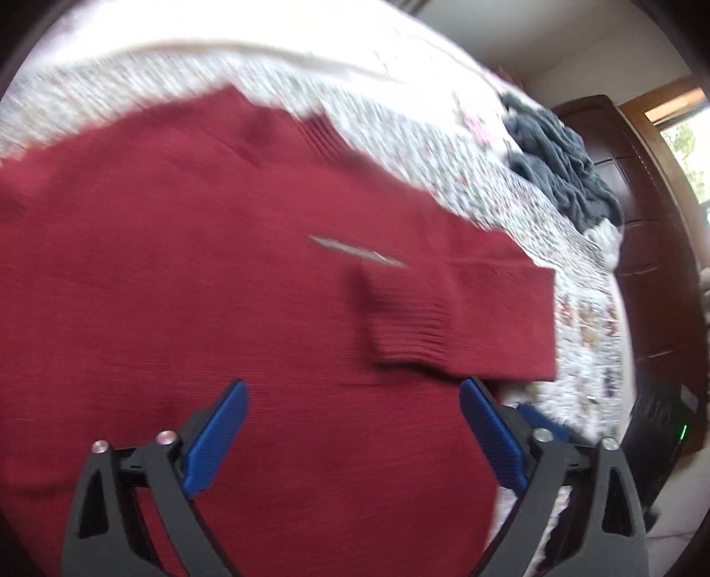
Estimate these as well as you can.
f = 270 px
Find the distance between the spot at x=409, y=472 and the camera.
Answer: 17.1 centimeters
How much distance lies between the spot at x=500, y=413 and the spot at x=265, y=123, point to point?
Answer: 25.3 centimeters
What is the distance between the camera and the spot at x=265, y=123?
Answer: 18.7 centimeters
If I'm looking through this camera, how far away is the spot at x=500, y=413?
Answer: 8.0 centimeters
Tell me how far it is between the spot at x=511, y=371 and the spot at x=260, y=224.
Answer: 25.4 centimeters
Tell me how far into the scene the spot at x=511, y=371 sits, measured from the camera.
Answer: 23.1 centimeters
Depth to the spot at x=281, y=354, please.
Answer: 14.9 centimeters
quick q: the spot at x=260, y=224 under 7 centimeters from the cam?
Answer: no
